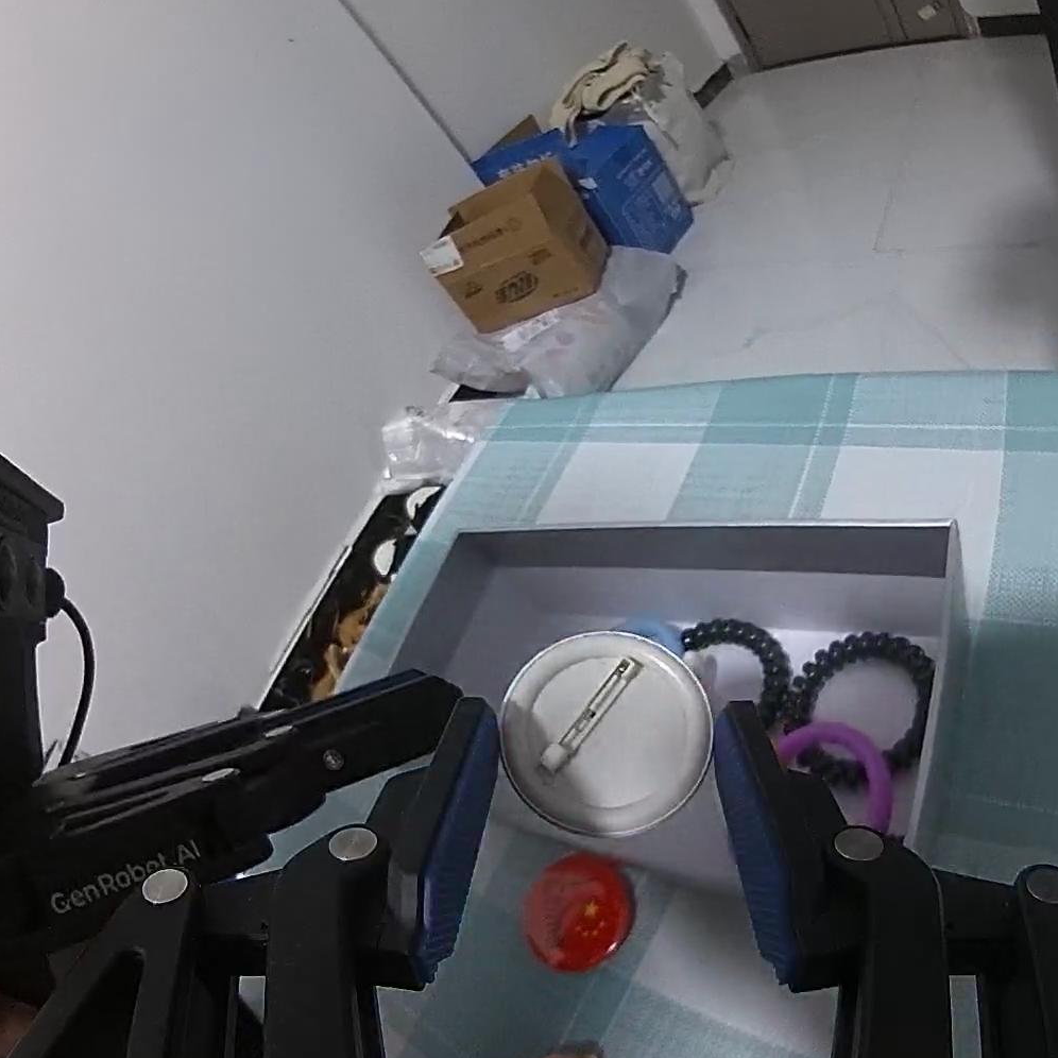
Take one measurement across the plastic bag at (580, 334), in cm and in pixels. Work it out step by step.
Physical size ≈ 43.2 cm
Opposite edges: (482, 389), (682, 278)
Apparent size = √((682 − 482)² + (389 − 278)²) = 229 px
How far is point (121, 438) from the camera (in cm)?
79.2
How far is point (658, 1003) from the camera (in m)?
0.17
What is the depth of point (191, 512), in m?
0.90
